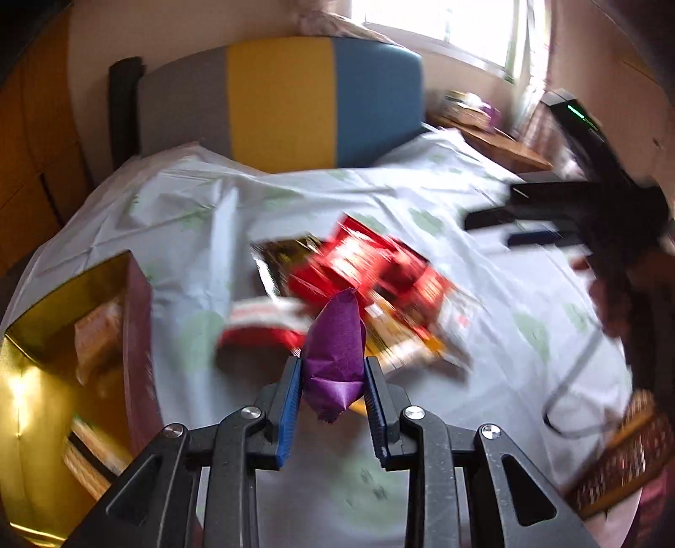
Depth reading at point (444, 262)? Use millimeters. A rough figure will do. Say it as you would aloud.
two hundred eighty-eight millimetres
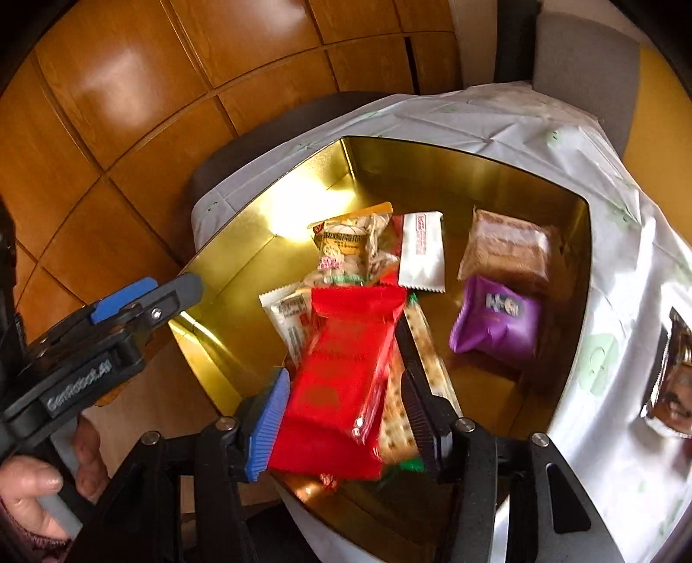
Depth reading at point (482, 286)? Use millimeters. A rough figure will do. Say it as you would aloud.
one hundred forty-four millimetres
